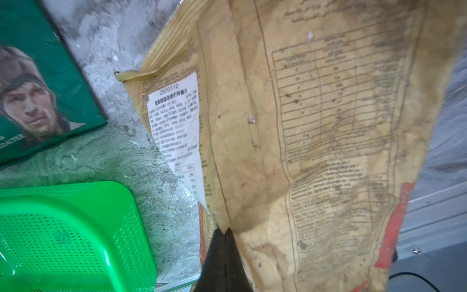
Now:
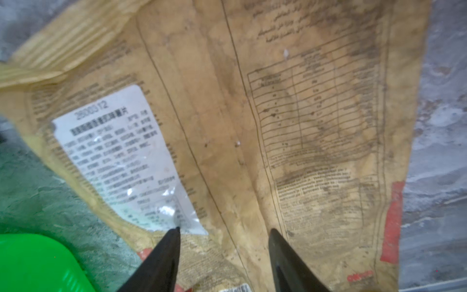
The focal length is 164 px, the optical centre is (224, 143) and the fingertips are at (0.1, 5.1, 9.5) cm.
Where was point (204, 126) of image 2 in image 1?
[221, 98]
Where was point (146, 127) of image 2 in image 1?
[193, 103]
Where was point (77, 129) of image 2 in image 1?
[158, 101]
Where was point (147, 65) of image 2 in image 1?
[201, 56]
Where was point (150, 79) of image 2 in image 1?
[201, 66]
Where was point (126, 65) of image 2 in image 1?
[193, 60]
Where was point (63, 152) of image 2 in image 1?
[148, 116]
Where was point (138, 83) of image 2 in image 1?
[196, 71]
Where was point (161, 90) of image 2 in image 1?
[204, 73]
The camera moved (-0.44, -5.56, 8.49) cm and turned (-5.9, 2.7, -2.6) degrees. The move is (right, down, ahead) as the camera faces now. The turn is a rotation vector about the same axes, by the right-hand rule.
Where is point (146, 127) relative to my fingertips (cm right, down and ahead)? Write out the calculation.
Match in image 1: (193, 103)
Lens distortion: small
Without the rotation = (193, 103) rotated by (5.9, -2.7, 2.6) degrees = (186, 82)
Parallax in y = 82 - 127 = -45 px
Pixels from centre = 82 - 143 = -61 px
Depth = (focal length × move down - pixels from centre × move ahead) / parallax = (164 × (-5.56) - (-61) × 8.49) / (-45) = (-911.84 - (-517.89)) / (-45) = -393.95 / (-45) = 8.8 cm
Right of the camera = (x - centre x) × depth / focal length = (146 - 224) × 8.8 / 164 = -4.2 cm
Down from the camera = (y - centre y) × depth / focal length = (127 - 143) × 8.8 / 164 = -0.9 cm
From the fingertips = (right, down, depth) - fingertips = (-4.2, -0.9, 8.8) - (0.1, 5.1, 9.5) = (-4.3, -6.0, -0.7) cm
Would the fingertips close on that exact spot? no
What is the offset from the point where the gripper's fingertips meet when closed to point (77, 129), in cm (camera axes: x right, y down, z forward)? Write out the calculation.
Match in image 1: (158, 101)
Lens distortion: small
Without the rotation = (158, 101) rotated by (5.9, -2.7, 2.6) degrees = (149, 78)
Parallax in x = 149 - 77 = 72 px
Pixels from centre = 149 - 224 = -75 px
Depth = (focal length × move right - pixels from centre × move ahead) / parallax = (164 × (-0.44) - (-75) × 8.49) / 72 = (-72.16 - (-636.75)) / 72 = 564.59 / 72 = 7.8 cm
Right of the camera = (x - centre x) × depth / focal length = (77 - 224) × 7.8 / 164 = -7.0 cm
Down from the camera = (y - centre y) × depth / focal length = (129 - 143) × 7.8 / 164 = -0.7 cm
From the fingertips = (right, down, depth) - fingertips = (-7.0, -0.7, 7.8) - (0.1, 5.1, 9.5) = (-7.1, -5.8, -1.7) cm
Would the fingertips close on that exact spot? no
